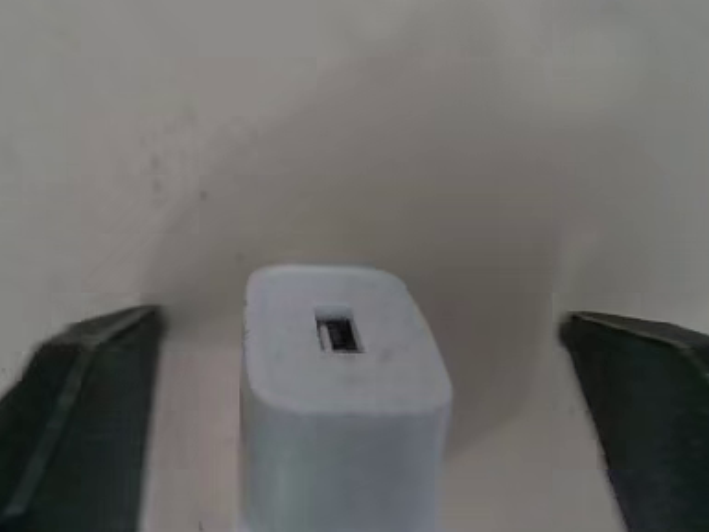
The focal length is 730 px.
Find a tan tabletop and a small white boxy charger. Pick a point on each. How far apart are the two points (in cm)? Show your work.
Tan tabletop: at (6, 43), depth ~ 9.5 cm
Small white boxy charger: at (339, 411), depth ~ 7.8 cm
Offset across the image ~ 6.2 cm
Depth offset = 9.5 - 7.8 = 1.7 cm
Straight-line distance = sqrt(offset across the image**2 + depth offset**2) = sqrt(6.2**2 + 1.7**2) = 6.4 cm
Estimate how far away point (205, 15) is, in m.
0.094
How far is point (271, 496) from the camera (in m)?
0.081
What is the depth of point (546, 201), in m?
0.105
